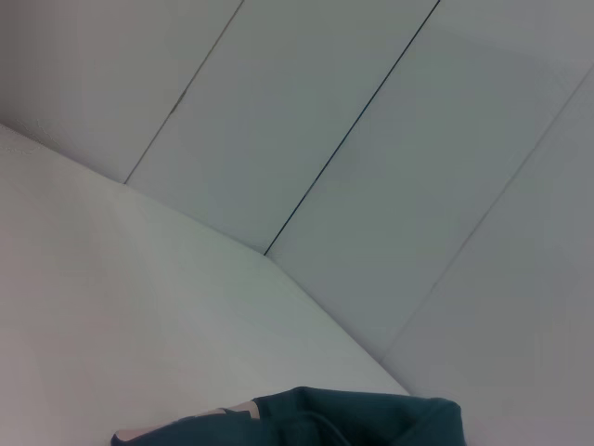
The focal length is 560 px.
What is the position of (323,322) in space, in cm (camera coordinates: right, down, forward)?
(5.9, 17.3, 101.9)

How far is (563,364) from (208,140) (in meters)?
0.698

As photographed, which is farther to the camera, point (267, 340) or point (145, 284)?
point (267, 340)

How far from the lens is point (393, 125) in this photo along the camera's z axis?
46.49 inches

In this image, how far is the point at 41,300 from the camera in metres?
0.428

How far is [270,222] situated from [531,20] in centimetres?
64.1

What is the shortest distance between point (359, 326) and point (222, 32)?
0.587m

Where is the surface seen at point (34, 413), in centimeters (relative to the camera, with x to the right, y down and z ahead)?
(-13.8, 10.1, 30.8)

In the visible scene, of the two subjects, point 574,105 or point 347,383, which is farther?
point 574,105

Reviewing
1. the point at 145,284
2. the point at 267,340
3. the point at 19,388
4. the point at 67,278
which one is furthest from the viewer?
the point at 267,340

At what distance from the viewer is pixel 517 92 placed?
3.362 feet

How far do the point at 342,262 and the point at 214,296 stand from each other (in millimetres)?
469

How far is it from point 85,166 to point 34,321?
1.928ft

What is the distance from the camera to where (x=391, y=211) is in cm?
111.5

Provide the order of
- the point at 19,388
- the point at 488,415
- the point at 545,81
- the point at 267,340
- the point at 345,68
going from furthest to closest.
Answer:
1. the point at 345,68
2. the point at 545,81
3. the point at 488,415
4. the point at 267,340
5. the point at 19,388

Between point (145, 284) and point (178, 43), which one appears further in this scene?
point (178, 43)

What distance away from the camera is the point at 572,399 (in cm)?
80.4

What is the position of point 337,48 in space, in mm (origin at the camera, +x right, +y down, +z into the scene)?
(93, -356, 1135)

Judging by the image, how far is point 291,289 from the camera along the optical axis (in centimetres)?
110.6

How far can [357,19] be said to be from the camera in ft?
3.710

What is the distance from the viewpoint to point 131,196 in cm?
95.4

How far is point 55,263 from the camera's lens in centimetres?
50.8

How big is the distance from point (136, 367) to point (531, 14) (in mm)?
983
